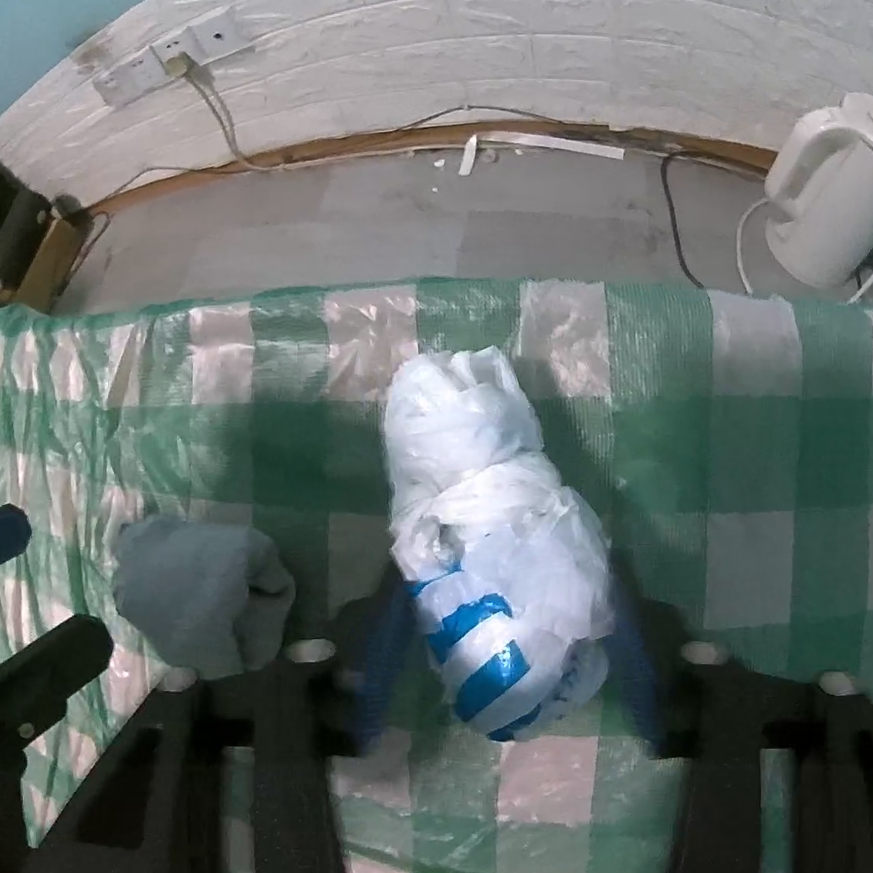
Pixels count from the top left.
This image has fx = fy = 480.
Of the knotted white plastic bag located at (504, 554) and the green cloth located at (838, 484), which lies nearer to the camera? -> knotted white plastic bag
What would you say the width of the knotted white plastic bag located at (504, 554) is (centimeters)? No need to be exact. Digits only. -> 4
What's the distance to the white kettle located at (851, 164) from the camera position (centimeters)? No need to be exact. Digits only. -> 33
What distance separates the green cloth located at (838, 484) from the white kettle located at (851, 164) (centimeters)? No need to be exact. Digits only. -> 44
